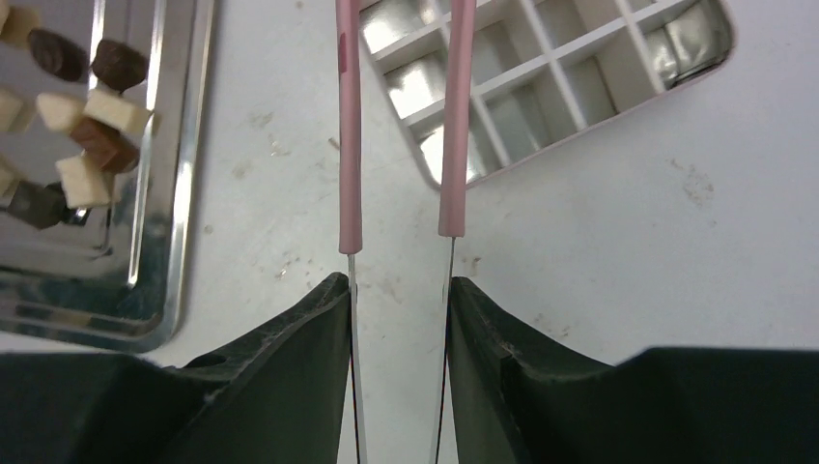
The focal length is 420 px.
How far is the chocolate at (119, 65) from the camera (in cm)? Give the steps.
Physical span ≈ 3.0 cm
Endpoints: (109, 86), (129, 46)
Span in the image = sqrt((129 - 109)^2 + (86 - 46)^2) = 45 px
Depth = focal length * physical span / span in the image = 420 * 3.0 / 45 = 28.0 cm
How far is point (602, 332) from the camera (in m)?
0.290
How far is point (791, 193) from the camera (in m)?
0.277
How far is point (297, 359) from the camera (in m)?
0.079
